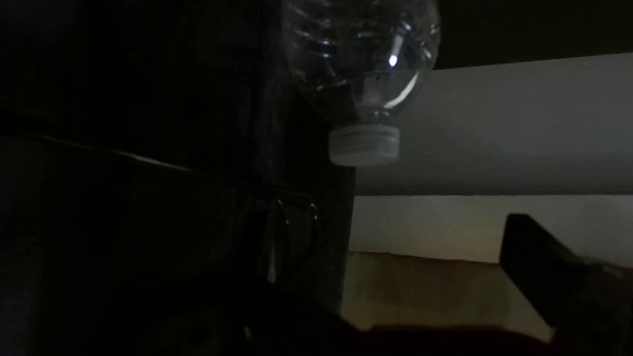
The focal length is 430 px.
Check if the bottle at pixel (363, 39) is closer to camera than the point at (539, 24). Format: JSON
Answer: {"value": true}
Could you tell me how far apart the point at (349, 17) and the bottle at pixel (363, 39) really are in inches? Format: JSON
Answer: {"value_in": 0.4}
which one is more distant the point at (490, 225) or the point at (349, 17)
Format: JSON
Answer: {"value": "point at (490, 225)"}
What's the distance from my viewpoint to the point at (434, 212) in inches? Format: JSON
Answer: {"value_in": 28.8}
Give the 3D distance separating the point at (490, 225) and the point at (385, 156). Answer in inches. Format: JSON
Answer: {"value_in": 24.1}
Depth order question: does the point at (511, 37) come after the point at (277, 195) going away from the camera? Format: JSON
Answer: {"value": true}
What is the distance between the camera and the point at (385, 156) in inches? Format: JSON
Answer: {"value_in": 6.3}
